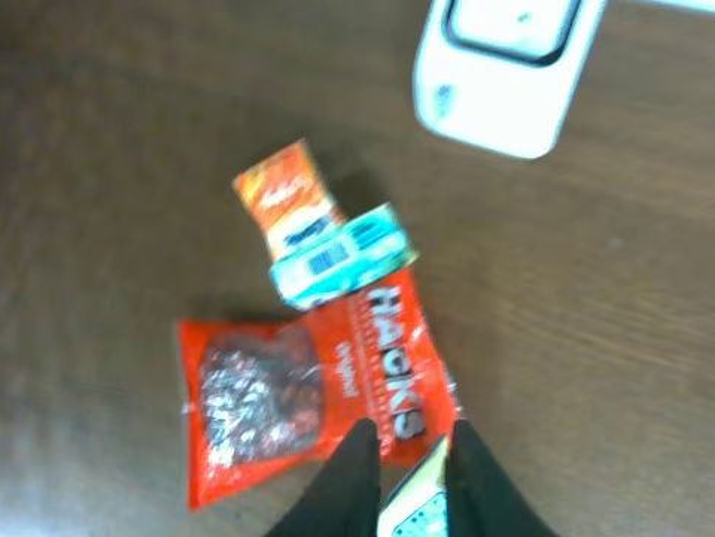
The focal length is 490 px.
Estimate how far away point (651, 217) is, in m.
0.302
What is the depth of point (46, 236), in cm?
36.1
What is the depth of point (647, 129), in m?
0.317
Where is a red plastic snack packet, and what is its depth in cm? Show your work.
Location: (289, 379)
Edge pixels: (189, 418), (439, 359)
Span in the image = sqrt((439 - 189)^2 + (418 - 359)^2) = 257 px
True span ≈ 14.9 cm
Depth = focal length * true span / span in the image = 490 * 14.9 / 257 = 28.4 cm
